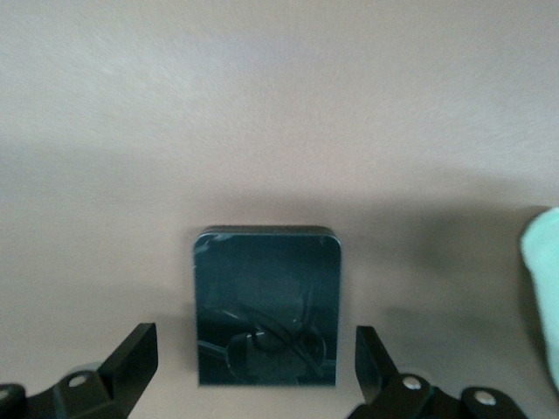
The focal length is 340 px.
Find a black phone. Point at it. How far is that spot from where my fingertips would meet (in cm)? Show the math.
Where the fingertips would meet: at (259, 333), depth ≈ 16.4 cm
Black phone: at (266, 301), depth ≈ 16.3 cm
Ahead = object depth - fingertip depth = 16.3 - 16.4 = -0.1 cm
Right of the fingertips ≈ 0.4 cm
Down from the fingertips ≈ -1.6 cm
Straight-line distance = sqrt(ahead^2 + right^2 + down^2) = sqrt((-0.1)^2 + 0.4^2 + (-1.6)^2) = 1.7 cm
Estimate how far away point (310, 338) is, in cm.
16.6
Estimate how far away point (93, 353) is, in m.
0.182
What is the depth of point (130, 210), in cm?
17.1
